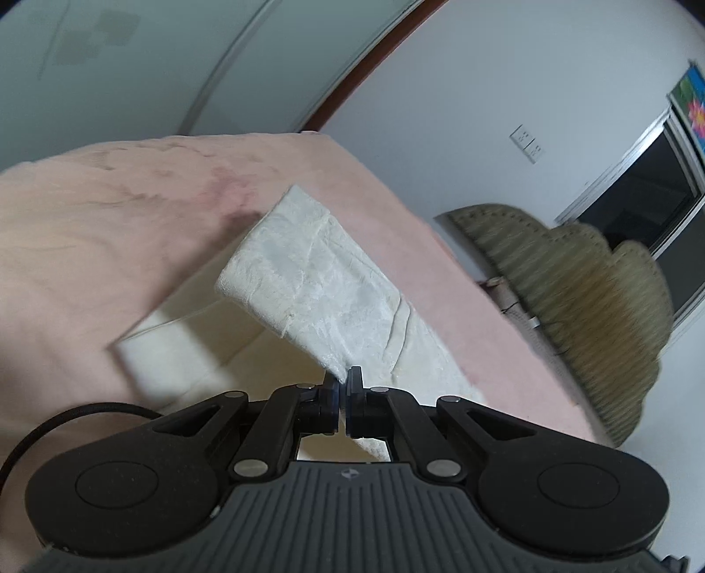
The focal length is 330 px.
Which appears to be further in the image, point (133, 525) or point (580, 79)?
point (580, 79)

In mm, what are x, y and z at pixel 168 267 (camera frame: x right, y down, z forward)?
(-114, -20, 192)

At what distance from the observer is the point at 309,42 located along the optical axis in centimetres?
84.1

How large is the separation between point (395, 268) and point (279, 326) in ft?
1.016

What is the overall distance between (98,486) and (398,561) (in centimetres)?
5.8

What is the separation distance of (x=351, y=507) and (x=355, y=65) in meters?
1.579

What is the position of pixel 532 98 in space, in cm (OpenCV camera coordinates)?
(83.8, -89.9, 112.1)

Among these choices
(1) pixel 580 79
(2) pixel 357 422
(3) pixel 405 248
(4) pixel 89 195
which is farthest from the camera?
(1) pixel 580 79

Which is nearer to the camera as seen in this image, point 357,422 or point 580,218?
point 357,422

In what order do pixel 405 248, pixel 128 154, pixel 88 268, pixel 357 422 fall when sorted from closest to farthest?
pixel 357 422 < pixel 88 268 < pixel 128 154 < pixel 405 248

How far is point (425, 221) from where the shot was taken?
4.908 ft

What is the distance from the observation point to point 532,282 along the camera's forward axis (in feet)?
4.609

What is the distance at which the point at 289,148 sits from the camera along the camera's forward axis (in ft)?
1.540

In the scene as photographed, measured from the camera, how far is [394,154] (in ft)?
4.630

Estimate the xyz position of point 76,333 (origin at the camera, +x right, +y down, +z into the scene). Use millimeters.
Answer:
(-134, 17, 124)

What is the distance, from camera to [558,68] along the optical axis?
100.8 cm

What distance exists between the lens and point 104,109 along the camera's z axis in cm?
47.0

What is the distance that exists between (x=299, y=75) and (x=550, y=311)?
1.528m

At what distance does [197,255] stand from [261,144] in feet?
0.863

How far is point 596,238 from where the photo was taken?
48.47 inches

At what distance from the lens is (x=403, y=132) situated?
136.1cm

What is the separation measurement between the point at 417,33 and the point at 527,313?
1.434 meters

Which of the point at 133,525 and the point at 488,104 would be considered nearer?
the point at 133,525
